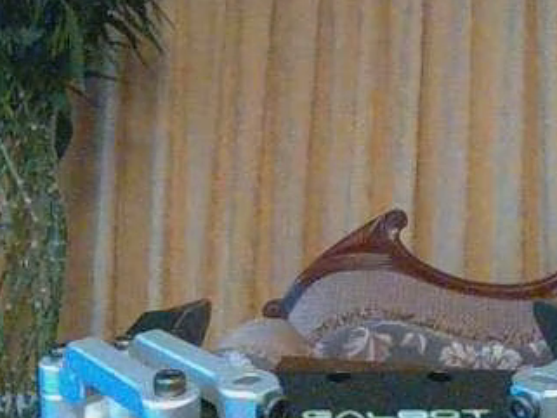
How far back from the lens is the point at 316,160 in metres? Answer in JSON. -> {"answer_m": 2.37}
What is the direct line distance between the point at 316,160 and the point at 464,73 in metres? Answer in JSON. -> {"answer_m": 0.59}
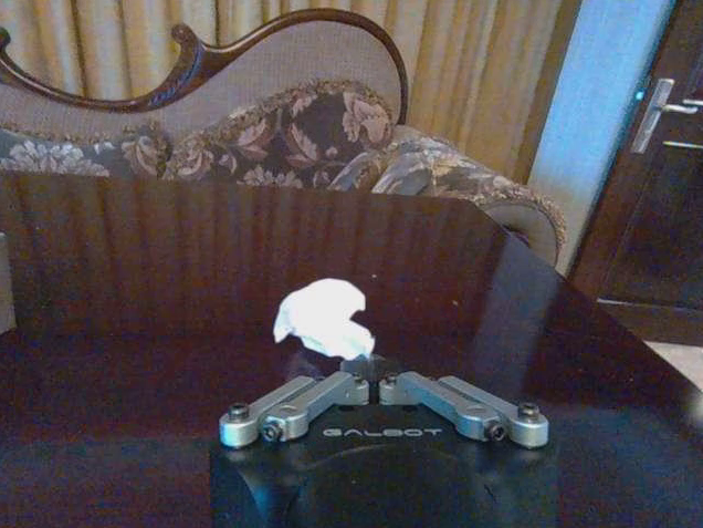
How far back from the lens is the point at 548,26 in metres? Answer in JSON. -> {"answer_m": 2.16}
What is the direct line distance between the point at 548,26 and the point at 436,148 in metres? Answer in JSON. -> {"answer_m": 1.40}
